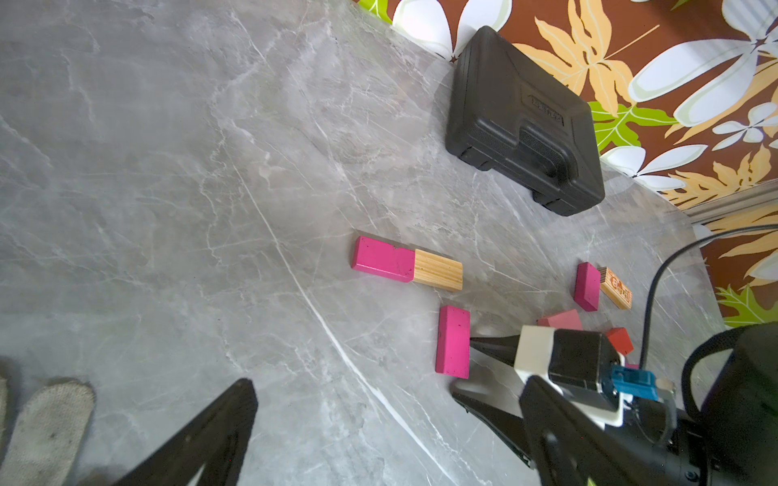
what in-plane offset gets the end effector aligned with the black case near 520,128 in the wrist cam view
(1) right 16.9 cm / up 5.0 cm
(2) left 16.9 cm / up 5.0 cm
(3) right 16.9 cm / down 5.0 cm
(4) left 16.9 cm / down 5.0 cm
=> 1
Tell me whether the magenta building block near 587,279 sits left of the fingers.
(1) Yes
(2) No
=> 2
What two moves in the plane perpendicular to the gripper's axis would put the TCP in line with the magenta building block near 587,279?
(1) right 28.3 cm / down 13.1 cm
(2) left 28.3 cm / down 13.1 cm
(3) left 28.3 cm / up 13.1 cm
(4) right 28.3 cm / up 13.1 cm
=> 1
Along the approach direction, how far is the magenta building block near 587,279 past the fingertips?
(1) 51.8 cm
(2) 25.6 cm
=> 2
